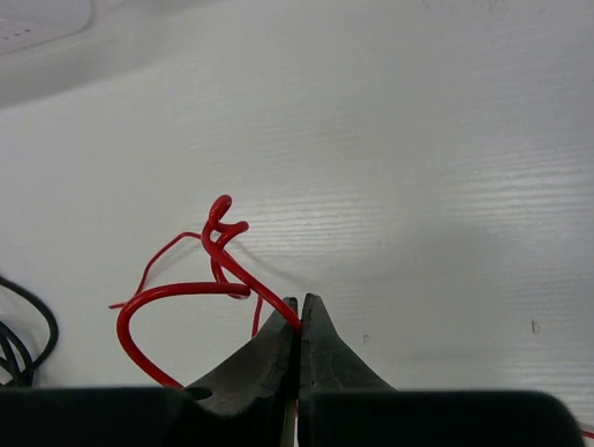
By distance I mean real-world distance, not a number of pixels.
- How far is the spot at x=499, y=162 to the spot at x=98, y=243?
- 277 millimeters
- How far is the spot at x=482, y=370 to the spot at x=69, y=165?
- 318 millimeters
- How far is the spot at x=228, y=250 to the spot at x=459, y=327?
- 150 millimeters
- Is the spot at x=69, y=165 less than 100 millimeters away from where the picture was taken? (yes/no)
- No
